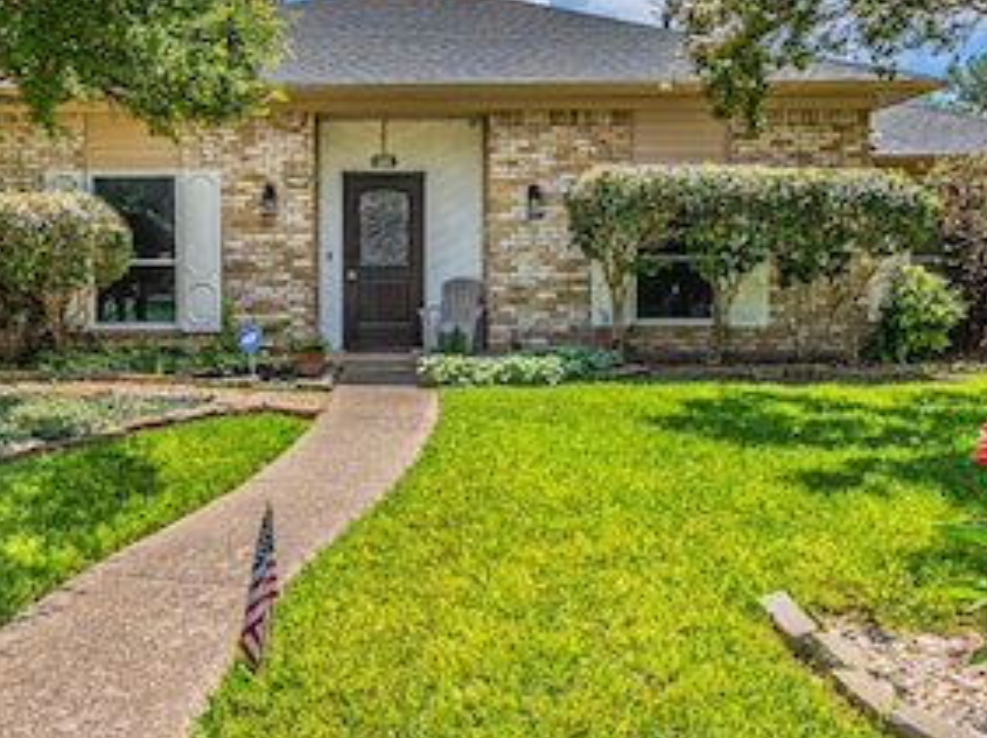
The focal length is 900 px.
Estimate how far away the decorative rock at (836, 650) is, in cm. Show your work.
Opposite edges: (798, 634), (866, 672)
Actual size ≈ 27.4 cm
Size in pixels = √((866 − 798)² + (672 − 634)²) = 78 px
Distance = focal length × actual size / size in pixels = 900 × 27.4 / 78 = 316.2 cm
